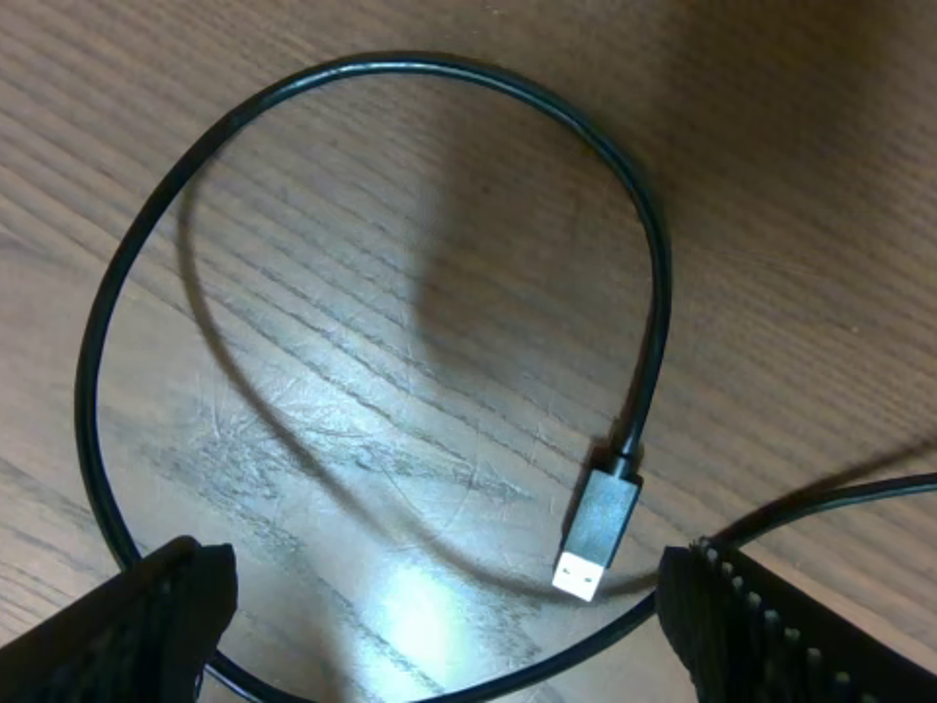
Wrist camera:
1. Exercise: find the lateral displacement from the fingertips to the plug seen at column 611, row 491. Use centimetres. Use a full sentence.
Laterally, the plug seen at column 611, row 491 lies away from the gripper tips by 4.5 cm right.
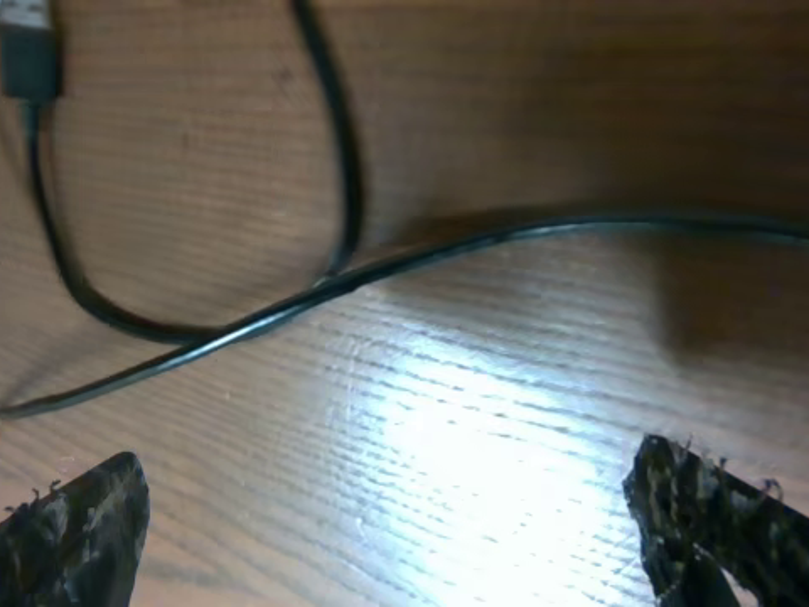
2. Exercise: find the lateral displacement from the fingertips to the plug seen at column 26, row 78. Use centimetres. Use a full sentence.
Laterally, the plug seen at column 26, row 78 lies away from the gripper tips by 11.4 cm left.
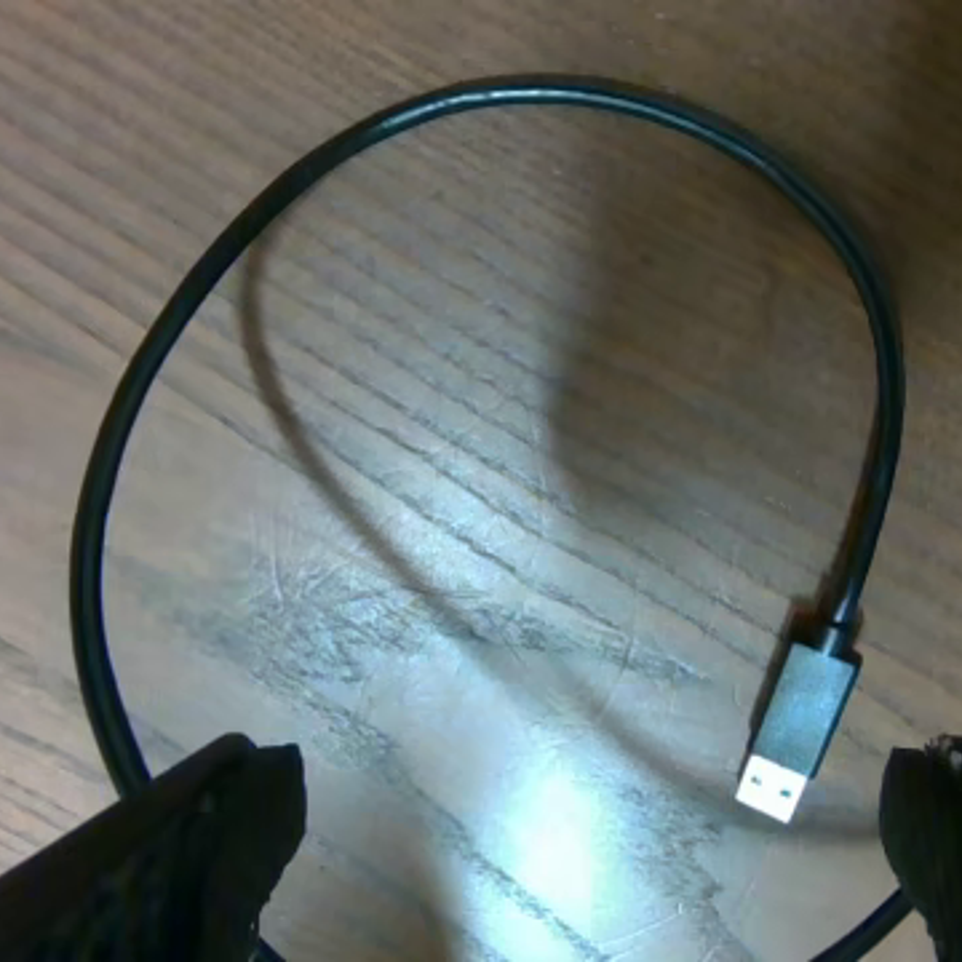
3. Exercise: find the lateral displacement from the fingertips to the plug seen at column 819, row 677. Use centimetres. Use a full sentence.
Laterally, the plug seen at column 819, row 677 lies away from the gripper tips by 4.5 cm right.
